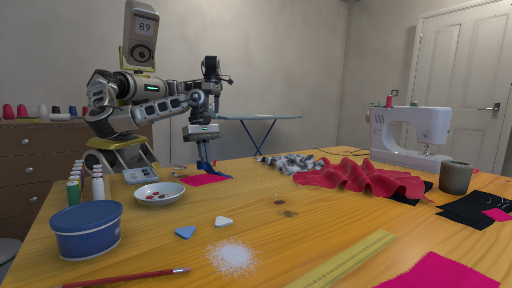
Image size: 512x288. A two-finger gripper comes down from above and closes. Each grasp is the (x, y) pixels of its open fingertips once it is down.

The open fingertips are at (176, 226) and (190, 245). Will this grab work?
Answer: Yes

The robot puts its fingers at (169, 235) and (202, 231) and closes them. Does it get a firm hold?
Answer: Yes

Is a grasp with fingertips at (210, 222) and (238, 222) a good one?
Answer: Yes

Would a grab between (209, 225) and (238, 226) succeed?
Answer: No

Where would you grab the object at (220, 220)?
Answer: [[209, 223], [239, 222]]

